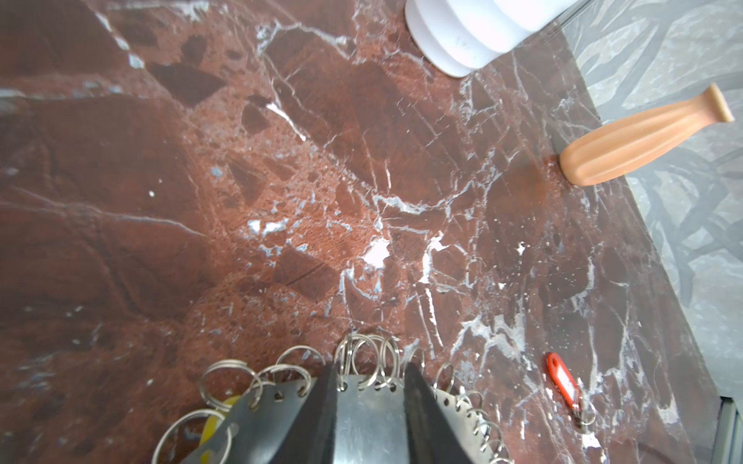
<question>Where does the yellow key at (x=211, y=426) lie vertically with respect to the gripper's line of approach, according to the wrist camera in inches?</question>
<answer>down 0.7 inches</answer>
<question>Relative to the gripper's current aim, how far over and up or down is the red key at (x=562, y=383) in inches?</question>
<answer>right 6.3 inches and down 4.5 inches</answer>
<question>How far forward of the tool tip is the red key at (x=562, y=383), along the tool axis in inches?</question>
<answer>3.0 inches</answer>
<question>Which side would I find the yellow key at (x=211, y=426) on relative to my fingers, left or right?</question>
<answer>left</answer>
